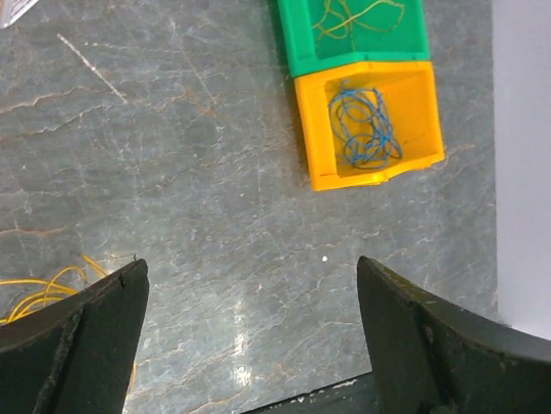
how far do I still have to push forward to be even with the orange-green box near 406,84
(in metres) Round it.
0.36 metres
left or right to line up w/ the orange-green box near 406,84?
right
